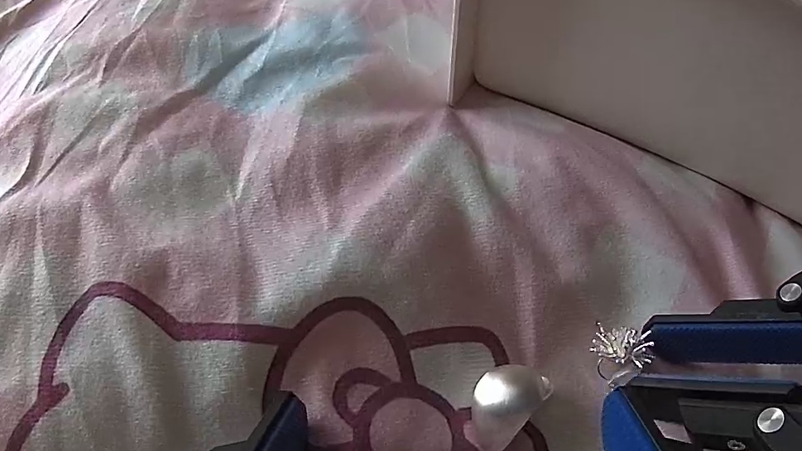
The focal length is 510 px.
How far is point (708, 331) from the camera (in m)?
0.136
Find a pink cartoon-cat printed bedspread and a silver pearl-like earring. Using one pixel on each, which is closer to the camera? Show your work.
Pink cartoon-cat printed bedspread: at (148, 170), depth: about 15.3 cm
Silver pearl-like earring: at (507, 393), depth: about 13.0 cm
Comparison: 13.0 < 15.3
Closer: silver pearl-like earring
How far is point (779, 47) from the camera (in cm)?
13.8
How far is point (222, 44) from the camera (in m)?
0.209
